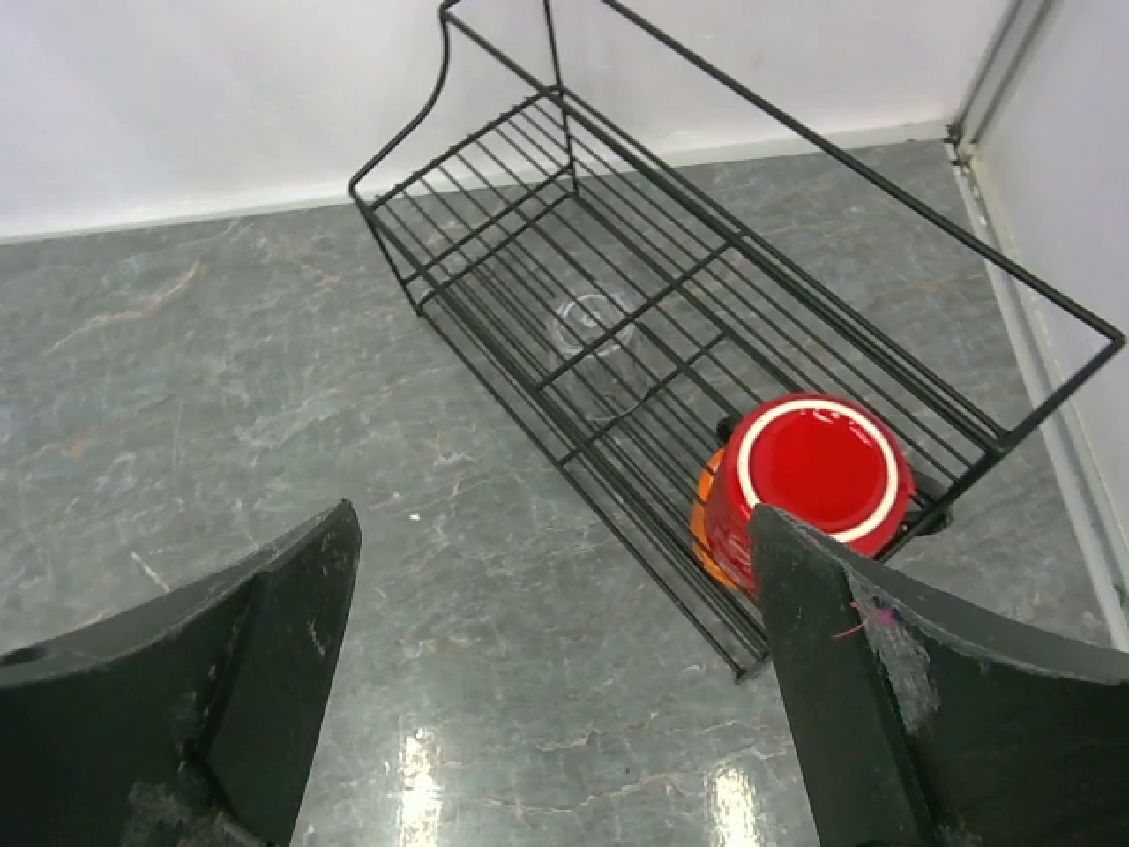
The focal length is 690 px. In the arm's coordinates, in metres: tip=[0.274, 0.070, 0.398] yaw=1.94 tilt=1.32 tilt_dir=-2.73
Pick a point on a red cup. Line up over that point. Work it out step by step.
Red cup: at (814, 457)
Spot straight below the gripper: (642, 686)
Error right in the picture ≈ 0.094 m
Error up in the picture ≈ 0.077 m
Picture right, in the arm's axes = (cos(yaw), sin(yaw)) = (cos(1.94), sin(1.94)) = (-0.361, 0.933)
Picture up, in the arm's axes = (-sin(yaw), cos(yaw)) = (-0.933, -0.361)
Move = error right * picture right + error up * picture up = 0.094 * (-0.361, 0.933) + 0.077 * (-0.933, -0.361) = (-0.106, 0.060) m
New position = tip + move = (0.274, 0.070) + (-0.106, 0.060) = (0.168, 0.130) m
Distance to move = sqrt((-0.106)^2 + 0.060^2) = 0.122 m
Lined up to begin with (within 0.02 m)? 0.122 >= 0.02, so no
